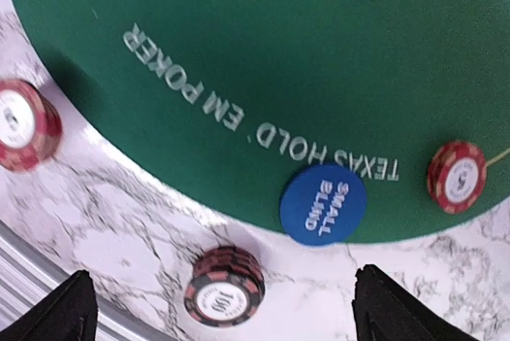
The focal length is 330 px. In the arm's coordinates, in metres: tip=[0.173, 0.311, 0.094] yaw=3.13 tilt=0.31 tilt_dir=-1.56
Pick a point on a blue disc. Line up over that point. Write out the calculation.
Blue disc: at (323, 204)
Spot straight below the gripper: (225, 199)
Error right in the image ≈ 0.051 m
Error up in the image ≈ -0.003 m
Image right, in the arm's axes = (cos(yaw), sin(yaw)) = (cos(3.13), sin(3.13)) = (-1.000, 0.012)
Image up, in the arm's axes = (-sin(yaw), cos(yaw)) = (-0.012, -1.000)
Move = error right × image right + error up × image up = 0.051 × (-1.000, 0.012) + (-0.003) × (-0.012, -1.000) = (-0.051, 0.004) m
Target = tip + move = (0.173, 0.311) + (-0.051, 0.004) = (0.122, 0.315) m
Distance to move = √((-0.051)² + 0.004²) = 0.051 m
Lined up before moving (within 0.02 m)? 0.051 ≥ 0.02, so no
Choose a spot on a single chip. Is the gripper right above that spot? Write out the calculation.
Single chip: at (457, 176)
Spot straight below the gripper: (225, 199)
Error right in the image ≈ 0.132 m
Error up in the image ≈ 0.010 m
Image right, in the arm's axes = (cos(yaw), sin(yaw)) = (cos(3.13), sin(3.13)) = (-1.000, 0.012)
Image up, in the arm's axes = (-sin(yaw), cos(yaw)) = (-0.012, -1.000)
Move = error right × image right + error up × image up = 0.132 × (-1.000, 0.012) + 0.010 × (-0.012, -1.000) = (-0.132, -0.008) m
Target = tip + move = (0.173, 0.311) + (-0.132, -0.008) = (0.041, 0.303) m
Distance to move = √((-0.132)² + (-0.008)²) = 0.132 m
Lined up (within 0.02 m)? 0.132 ≥ 0.02, so no
